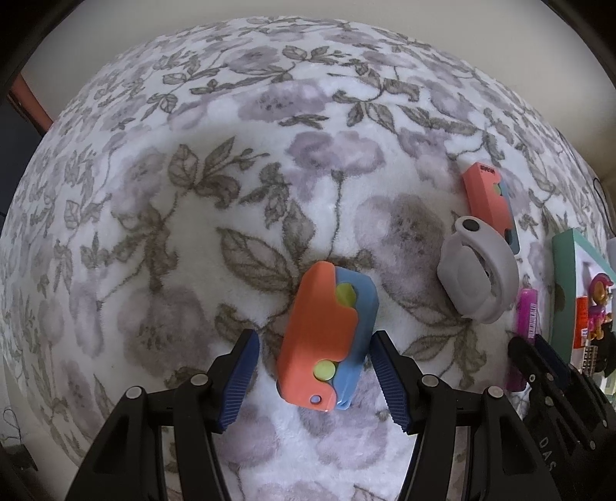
Give the depth of the surface at 402,194 relative to the camera. No need to be exact.

Approximately 0.14 metres.

Give the depth of the surface at 311,325 relative to the camera. No need to be exact.

Approximately 0.10 metres.

Give the depth of the surface at 211,184 relative to the camera. No need to be exact.

Approximately 0.14 metres.

Give the depth of the surface at 287,199 relative to the camera. No need to be exact.

Approximately 0.14 metres.

Give the depth of the surface at 260,178 relative to the camera. No need to be exact.

Approximately 0.14 metres.

Give the depth of the surface at 358,329 relative to the camera. No need to be exact.

Approximately 0.11 metres.

How far away from the viewer does the surface at 428,91 sit? No need to be exact.

Approximately 0.17 metres.

